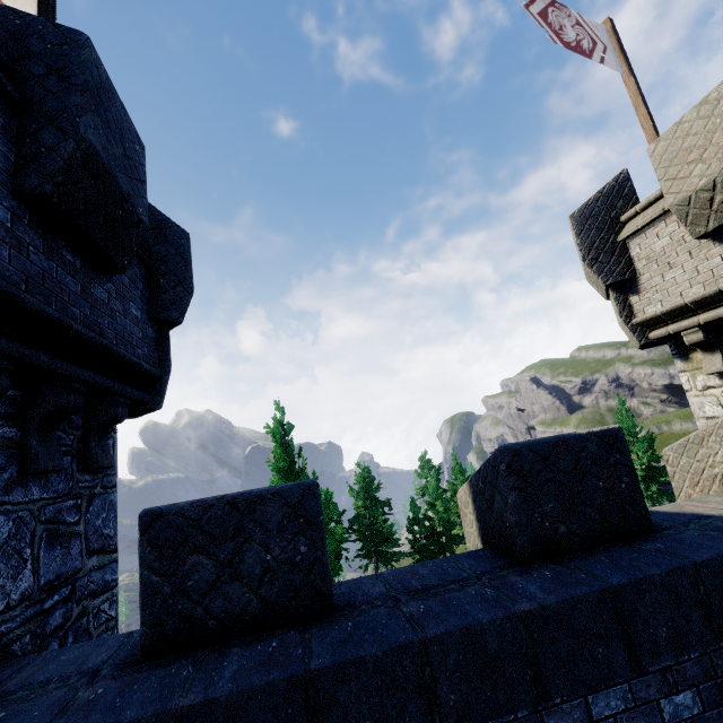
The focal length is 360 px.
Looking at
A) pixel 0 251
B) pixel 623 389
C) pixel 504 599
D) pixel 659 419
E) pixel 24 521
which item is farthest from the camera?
pixel 623 389

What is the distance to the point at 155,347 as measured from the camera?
5617 millimetres

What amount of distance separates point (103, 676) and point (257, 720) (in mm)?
1194

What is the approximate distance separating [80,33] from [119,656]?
17.4 ft

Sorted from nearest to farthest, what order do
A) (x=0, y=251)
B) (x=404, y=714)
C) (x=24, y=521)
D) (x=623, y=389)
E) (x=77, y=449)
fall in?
1. (x=404, y=714)
2. (x=0, y=251)
3. (x=24, y=521)
4. (x=77, y=449)
5. (x=623, y=389)

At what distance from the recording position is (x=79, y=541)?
13.1 feet

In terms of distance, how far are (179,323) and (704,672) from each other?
6870 millimetres

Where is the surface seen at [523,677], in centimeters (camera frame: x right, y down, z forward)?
(102, 198, 227)

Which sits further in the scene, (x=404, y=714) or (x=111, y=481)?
(x=111, y=481)

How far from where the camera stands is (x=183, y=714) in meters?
1.96

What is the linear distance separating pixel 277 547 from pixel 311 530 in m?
0.28

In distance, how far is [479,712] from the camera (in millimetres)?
2182

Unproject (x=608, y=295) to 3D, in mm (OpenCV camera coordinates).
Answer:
(5559, -1488, 8141)

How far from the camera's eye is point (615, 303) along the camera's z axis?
7.56 m

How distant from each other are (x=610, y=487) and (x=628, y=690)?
151 centimetres

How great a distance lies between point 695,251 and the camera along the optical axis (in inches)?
242

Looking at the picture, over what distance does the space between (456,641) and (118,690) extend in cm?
208

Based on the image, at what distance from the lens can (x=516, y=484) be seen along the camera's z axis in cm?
321

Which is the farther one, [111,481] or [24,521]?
[111,481]

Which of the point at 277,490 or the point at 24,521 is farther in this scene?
the point at 24,521

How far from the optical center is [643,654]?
242 cm

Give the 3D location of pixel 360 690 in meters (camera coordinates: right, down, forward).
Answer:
(0.00, 1.92, 2.11)

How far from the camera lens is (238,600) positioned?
8.73ft
